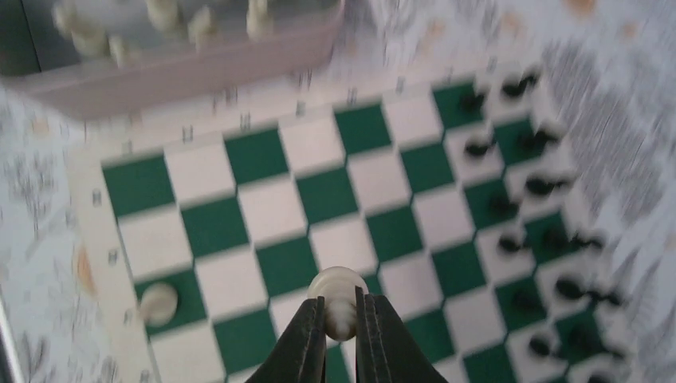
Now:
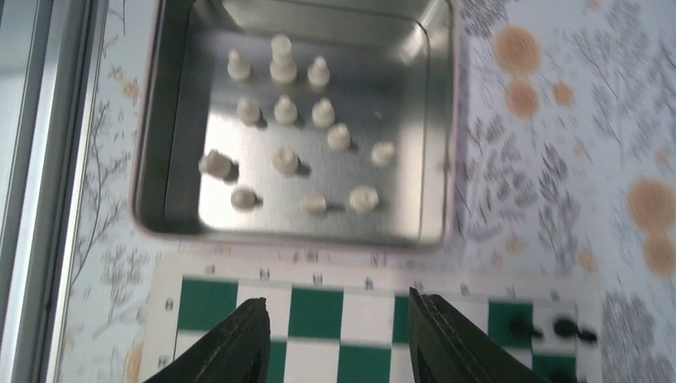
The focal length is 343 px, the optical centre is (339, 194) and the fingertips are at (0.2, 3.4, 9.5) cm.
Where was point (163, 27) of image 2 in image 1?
out of view
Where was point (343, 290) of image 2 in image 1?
[277, 125]
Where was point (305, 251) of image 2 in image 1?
[223, 96]
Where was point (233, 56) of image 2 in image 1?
out of view
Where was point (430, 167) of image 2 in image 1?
out of view
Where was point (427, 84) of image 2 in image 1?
out of view
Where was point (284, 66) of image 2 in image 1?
out of view
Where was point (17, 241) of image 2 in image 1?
out of view
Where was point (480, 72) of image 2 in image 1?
out of view
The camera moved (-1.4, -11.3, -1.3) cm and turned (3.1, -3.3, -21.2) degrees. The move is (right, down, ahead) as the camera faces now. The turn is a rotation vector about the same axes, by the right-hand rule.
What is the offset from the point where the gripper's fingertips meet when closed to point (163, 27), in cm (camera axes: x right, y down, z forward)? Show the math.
Match in image 1: out of view, so can't triangulate
Depth ≈ 20.5 cm
Right of the camera ≈ -10.7 cm
Down from the camera ≈ -10.1 cm
Offset = (right, down, depth) - fingertips = (-10.7, -10.1, 20.5) - (0.2, 3.4, 9.5) = (-10.9, -13.5, 11.0) cm
Is that point where the fingertips would close? no
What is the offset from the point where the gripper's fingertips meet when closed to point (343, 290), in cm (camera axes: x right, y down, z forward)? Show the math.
Match in image 1: (277, 125)
Lens distortion: small
With the camera's turn undone = (277, 125) rotated by (-3.1, 3.3, 21.2) degrees = (323, 130)
Shift in y = 130 - 290 = -160 px
Pixels from centre = 130 - 194 = -64 px
Depth = (focal length · move down - pixels from centre · move ahead) / shift = (343 · (-11.3) - (-64) · (-1.3)) / (-160) = (-3875.9 - 83.2) / (-160) = -3959.1 / (-160) = 24.7 cm
Right of the camera = (x - centre x) · depth / focal length = (343 - 339) · 24.7 / 343 = 0.3 cm
Down from the camera = (y - centre y) · depth / focal length = (290 - 194) · 24.7 / 343 = 6.9 cm
Offset = (right, down, depth) - fingertips = (0.3, 6.9, 24.7) - (0.2, 3.4, 9.5) = (0.1, 3.5, 15.2) cm
Is that point where the fingertips would close? no
